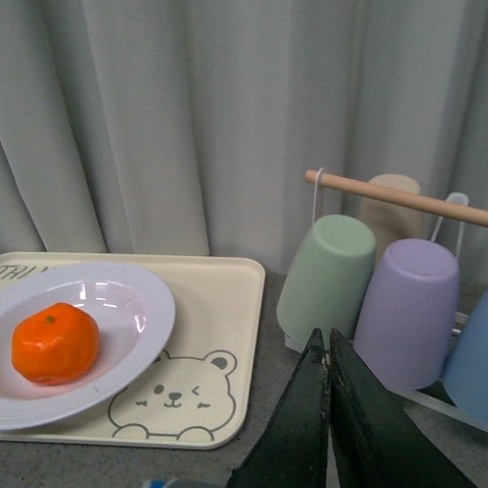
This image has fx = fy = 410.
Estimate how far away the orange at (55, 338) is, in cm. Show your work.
True size ~ 7.4 cm
Opposite edges: (55, 304), (55, 384)
Apparent size = 384 - 304 = 80 px
Distance = focal length * true size / apparent size = 410 * 7.4 / 80 = 37.9 cm
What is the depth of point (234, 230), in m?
0.545
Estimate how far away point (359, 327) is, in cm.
33.4
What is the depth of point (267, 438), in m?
0.066
